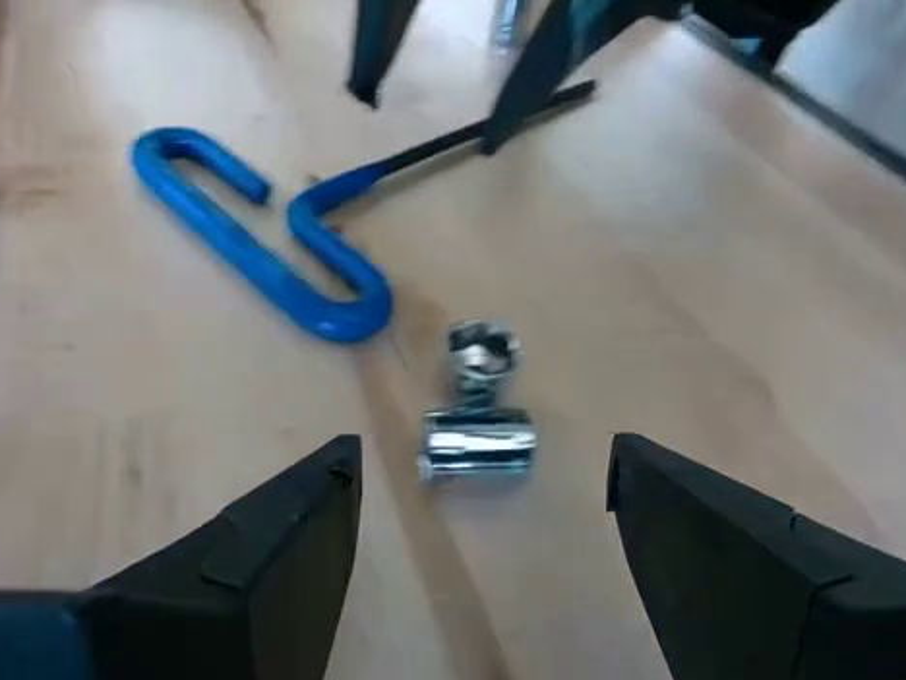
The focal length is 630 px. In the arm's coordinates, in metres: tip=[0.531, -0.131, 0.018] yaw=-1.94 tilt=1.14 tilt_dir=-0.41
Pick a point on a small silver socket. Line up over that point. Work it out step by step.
Small silver socket: at (481, 421)
Where the gripper would land: (478, 528)
Offset right in the image: about -0.001 m
Offset up in the image: about 0.017 m
Image right, in the arm's axes = (cos(yaw), sin(yaw)) = (cos(-1.94), sin(-1.94)) = (-0.361, -0.933)
Image up, in the arm's axes = (-sin(yaw), cos(yaw)) = (0.933, -0.361)
Move = offset right * image right + offset up * image up = -0.001 * (-0.361, -0.933) + 0.017 * (0.933, -0.361) = (0.016, -0.005) m
Target = tip + move = (0.531, -0.131) + (0.016, -0.005) = (0.547, -0.136) m
Distance to move = sqrt(0.016^2 + (-0.005)^2) = 0.017 m
Lined up to begin with (within 0.02 m)? 0.017 < 0.02, so yes
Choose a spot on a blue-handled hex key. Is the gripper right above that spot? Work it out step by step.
Blue-handled hex key: at (250, 254)
Where the gripper would land: (478, 528)
Offset right in the image: about -0.059 m
Offset up in the image: about 0.068 m
Image right, in the arm's axes = (cos(yaw), sin(yaw)) = (cos(-1.94), sin(-1.94)) = (-0.361, -0.933)
Image up, in the arm's axes = (-sin(yaw), cos(yaw)) = (0.933, -0.361)
Move = offset right * image right + offset up * image up = -0.059 * (-0.361, -0.933) + 0.068 * (0.933, -0.361) = (0.085, 0.030) m
Target = tip + move = (0.531, -0.131) + (0.085, 0.030) = (0.616, -0.101) m
Distance to move = sqrt(0.085^2 + 0.030^2) = 0.090 m
Lined up (within 0.02 m)? 0.090 >= 0.02, so no
